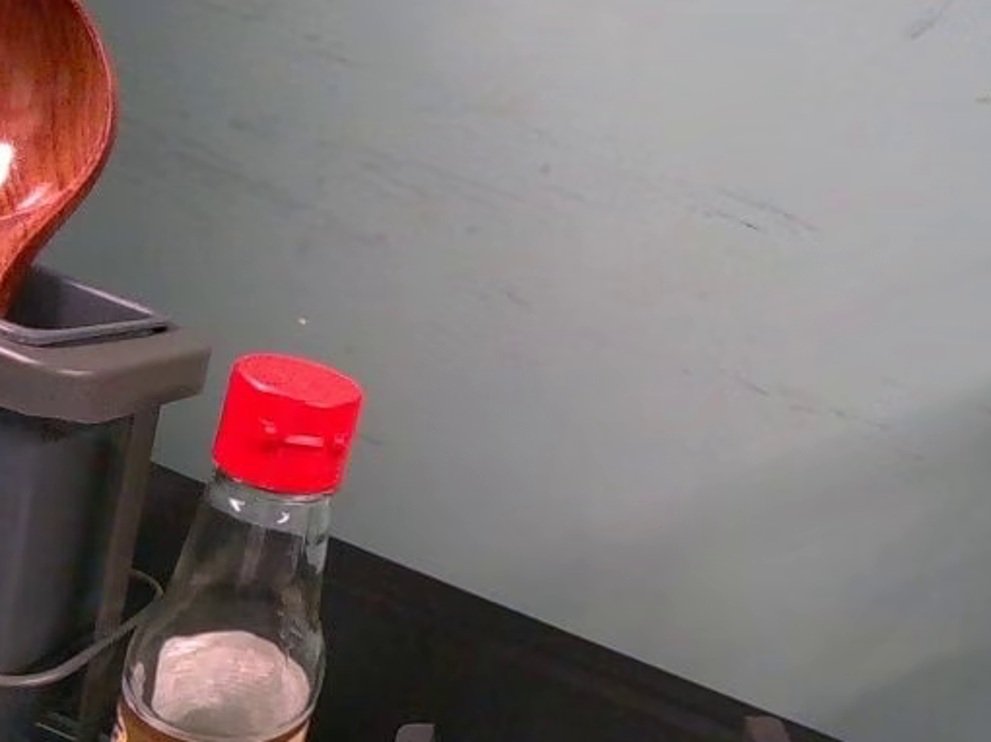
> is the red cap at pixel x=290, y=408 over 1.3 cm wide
yes
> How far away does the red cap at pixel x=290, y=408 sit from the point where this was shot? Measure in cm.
16.0
